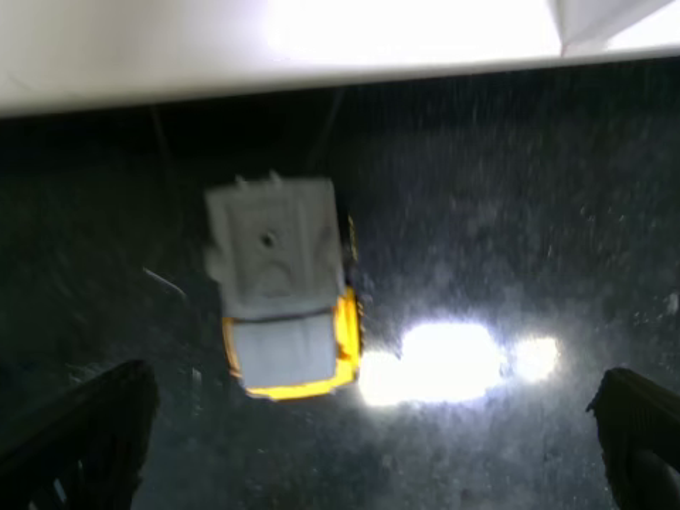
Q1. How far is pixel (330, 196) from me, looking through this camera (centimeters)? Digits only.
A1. 17.6

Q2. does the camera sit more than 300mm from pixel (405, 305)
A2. no

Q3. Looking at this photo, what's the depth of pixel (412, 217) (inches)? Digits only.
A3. 9.3

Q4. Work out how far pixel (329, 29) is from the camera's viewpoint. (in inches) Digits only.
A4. 5.4

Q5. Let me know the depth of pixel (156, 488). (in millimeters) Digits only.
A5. 244

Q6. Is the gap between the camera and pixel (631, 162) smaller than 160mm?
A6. no

